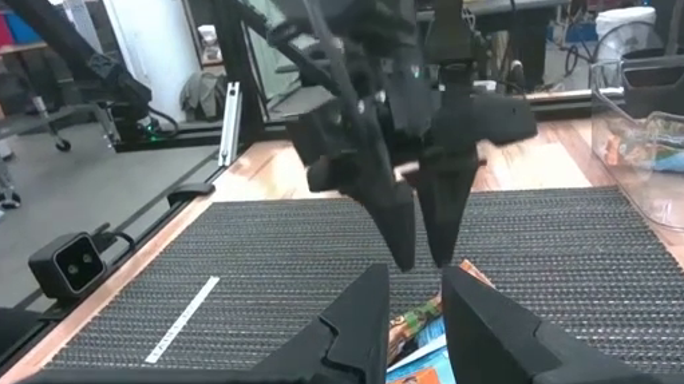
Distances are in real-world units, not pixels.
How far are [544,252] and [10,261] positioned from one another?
9.051 feet

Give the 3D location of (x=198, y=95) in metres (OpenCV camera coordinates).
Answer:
(-1.451, -0.980, 4.599)

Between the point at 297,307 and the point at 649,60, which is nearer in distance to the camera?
the point at 297,307

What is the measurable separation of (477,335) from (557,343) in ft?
0.054

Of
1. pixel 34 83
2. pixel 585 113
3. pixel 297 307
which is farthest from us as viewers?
pixel 34 83

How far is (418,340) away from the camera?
0.285 m

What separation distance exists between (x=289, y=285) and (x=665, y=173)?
436 mm

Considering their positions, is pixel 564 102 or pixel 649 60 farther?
pixel 564 102

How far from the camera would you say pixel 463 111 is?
26.4 centimetres

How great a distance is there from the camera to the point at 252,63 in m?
0.768

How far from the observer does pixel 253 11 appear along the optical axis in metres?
0.718

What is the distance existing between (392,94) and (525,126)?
90 millimetres

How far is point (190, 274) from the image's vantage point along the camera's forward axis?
1.429ft

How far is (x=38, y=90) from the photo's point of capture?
3804mm

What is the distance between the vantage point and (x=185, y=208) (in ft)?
1.932

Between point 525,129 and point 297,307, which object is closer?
point 525,129

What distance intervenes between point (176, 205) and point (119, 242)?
0.368ft

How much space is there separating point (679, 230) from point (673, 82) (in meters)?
0.278

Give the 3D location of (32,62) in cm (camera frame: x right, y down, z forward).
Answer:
(-248.9, -104.6, 372.8)

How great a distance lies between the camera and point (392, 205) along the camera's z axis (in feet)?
1.063

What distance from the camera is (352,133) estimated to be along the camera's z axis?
27.8 cm

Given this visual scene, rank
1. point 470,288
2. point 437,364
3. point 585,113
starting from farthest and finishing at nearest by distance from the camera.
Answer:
point 585,113 > point 437,364 > point 470,288

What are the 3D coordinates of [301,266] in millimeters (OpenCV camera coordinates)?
(-37, 71, 417)
